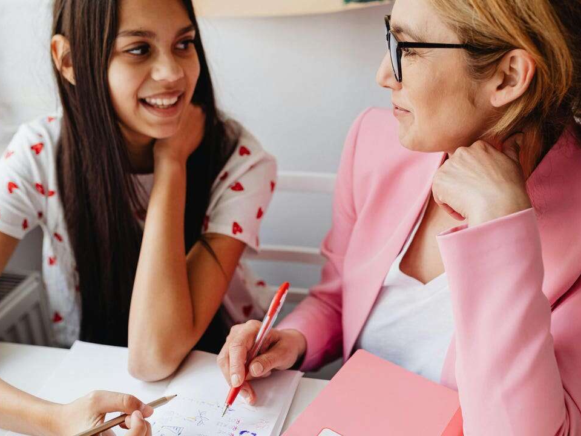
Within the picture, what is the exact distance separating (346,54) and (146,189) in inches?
23.4

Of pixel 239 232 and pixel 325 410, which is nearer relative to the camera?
pixel 325 410

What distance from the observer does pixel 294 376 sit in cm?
91

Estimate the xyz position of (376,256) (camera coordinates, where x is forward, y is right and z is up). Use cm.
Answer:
(104, 16, -7)

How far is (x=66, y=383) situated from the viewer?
0.91 metres

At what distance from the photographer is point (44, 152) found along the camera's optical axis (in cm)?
118

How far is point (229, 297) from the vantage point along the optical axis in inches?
52.6

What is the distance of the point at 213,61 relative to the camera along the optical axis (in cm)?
153

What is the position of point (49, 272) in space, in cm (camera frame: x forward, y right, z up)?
(131, -54, -12)

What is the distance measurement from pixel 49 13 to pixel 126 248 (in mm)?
640

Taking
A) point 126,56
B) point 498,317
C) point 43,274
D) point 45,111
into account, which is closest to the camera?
point 498,317

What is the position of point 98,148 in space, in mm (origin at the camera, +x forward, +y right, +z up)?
(1118, -368, 134)

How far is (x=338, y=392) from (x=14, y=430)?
469 mm

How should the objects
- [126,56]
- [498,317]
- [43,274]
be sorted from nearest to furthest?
[498,317] < [126,56] < [43,274]

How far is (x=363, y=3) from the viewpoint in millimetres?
1294

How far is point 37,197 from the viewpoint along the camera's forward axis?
3.85 ft

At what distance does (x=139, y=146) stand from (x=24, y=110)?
702 mm

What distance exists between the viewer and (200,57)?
45.8 inches

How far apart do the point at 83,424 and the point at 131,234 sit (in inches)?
18.7

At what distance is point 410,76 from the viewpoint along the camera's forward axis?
0.81m

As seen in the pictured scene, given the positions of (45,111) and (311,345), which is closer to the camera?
(311,345)

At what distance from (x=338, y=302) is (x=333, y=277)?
53 mm
